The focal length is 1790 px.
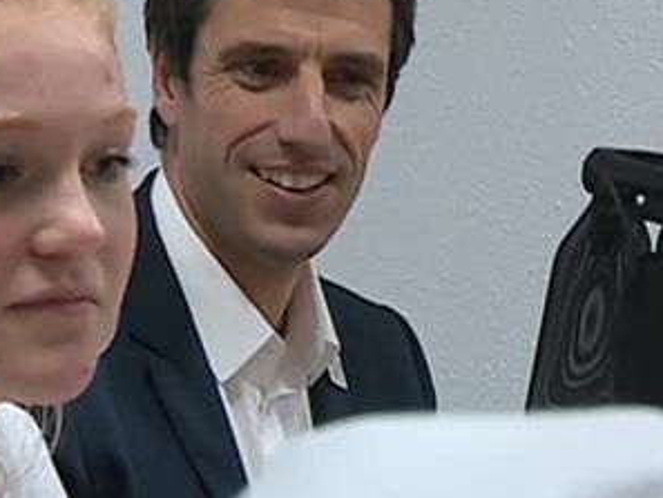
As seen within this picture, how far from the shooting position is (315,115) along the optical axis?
4.37 ft

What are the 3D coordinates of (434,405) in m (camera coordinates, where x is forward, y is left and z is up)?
(1.38, -0.08, -0.12)

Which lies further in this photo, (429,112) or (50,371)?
(429,112)

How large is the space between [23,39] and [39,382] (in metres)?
0.16

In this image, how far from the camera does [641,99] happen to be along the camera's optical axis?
128 centimetres

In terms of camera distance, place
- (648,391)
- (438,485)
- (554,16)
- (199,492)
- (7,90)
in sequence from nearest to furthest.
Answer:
(438,485), (648,391), (7,90), (199,492), (554,16)

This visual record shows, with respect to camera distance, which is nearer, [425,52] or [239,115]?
[239,115]

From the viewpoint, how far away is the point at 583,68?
1589 millimetres

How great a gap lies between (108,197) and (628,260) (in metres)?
0.29

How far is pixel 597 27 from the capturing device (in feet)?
5.23

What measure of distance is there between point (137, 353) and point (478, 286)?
1.62 ft

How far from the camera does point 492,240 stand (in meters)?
1.64

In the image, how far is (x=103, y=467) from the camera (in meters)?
1.12

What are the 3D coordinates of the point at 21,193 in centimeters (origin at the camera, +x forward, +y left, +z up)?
(86, 15, 3)

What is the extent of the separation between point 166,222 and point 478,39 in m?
0.57

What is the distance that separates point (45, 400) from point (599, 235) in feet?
0.96

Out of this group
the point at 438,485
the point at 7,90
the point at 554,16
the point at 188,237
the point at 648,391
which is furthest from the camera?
the point at 554,16

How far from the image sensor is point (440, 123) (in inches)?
69.9

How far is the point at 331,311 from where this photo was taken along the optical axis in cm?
141

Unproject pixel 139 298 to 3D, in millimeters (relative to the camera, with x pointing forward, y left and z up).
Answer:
(1253, 133, -34)

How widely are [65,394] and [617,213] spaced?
0.98ft

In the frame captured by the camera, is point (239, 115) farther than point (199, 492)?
Yes

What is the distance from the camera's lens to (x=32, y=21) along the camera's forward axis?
2.86 feet
